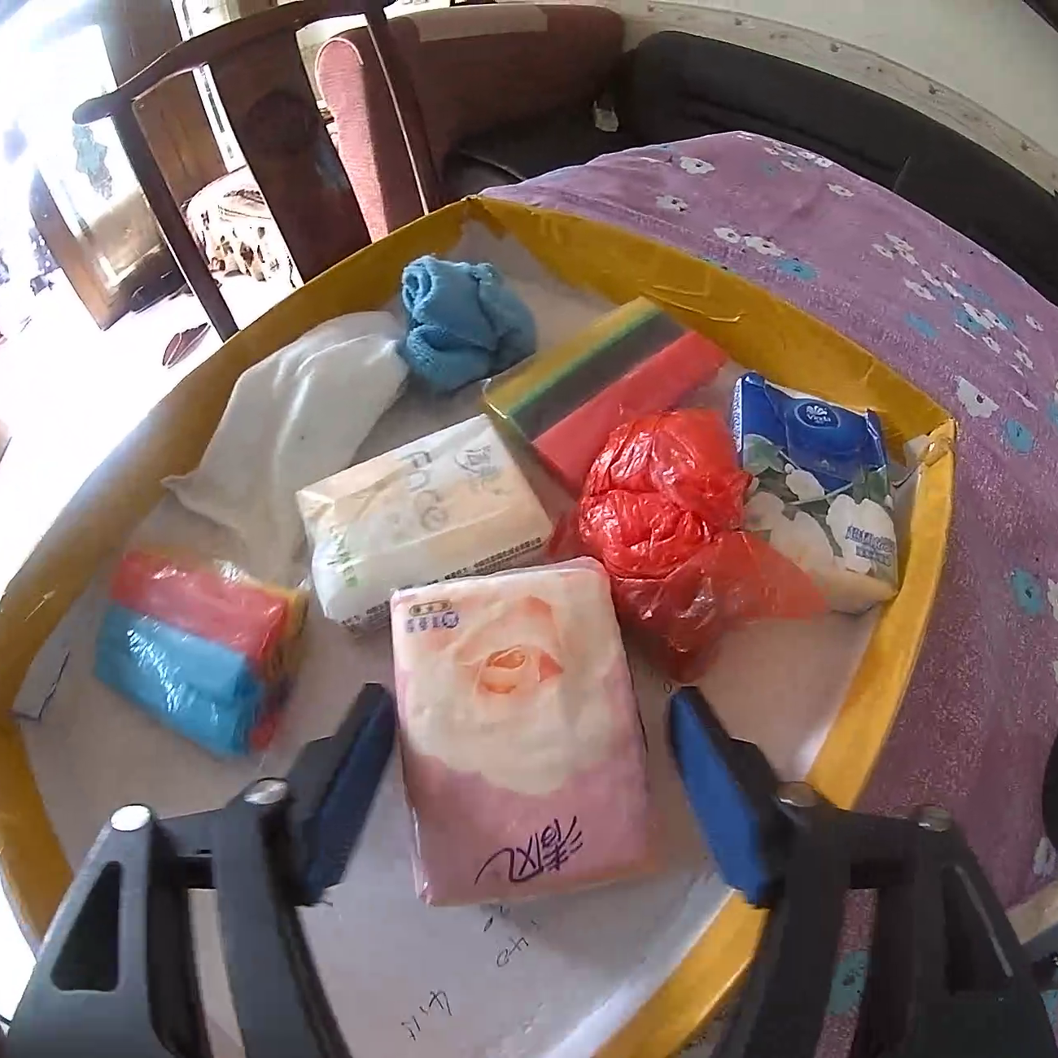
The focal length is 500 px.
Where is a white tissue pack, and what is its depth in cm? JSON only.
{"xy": [421, 521], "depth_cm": 13.0}
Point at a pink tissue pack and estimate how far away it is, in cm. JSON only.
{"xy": [518, 732], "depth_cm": 10.1}
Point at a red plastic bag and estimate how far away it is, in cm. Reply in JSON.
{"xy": [661, 521], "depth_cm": 11.7}
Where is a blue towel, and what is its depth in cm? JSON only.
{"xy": [461, 322], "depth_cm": 15.3}
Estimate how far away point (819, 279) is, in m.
0.223
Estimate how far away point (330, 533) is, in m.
0.132
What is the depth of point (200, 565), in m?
0.133
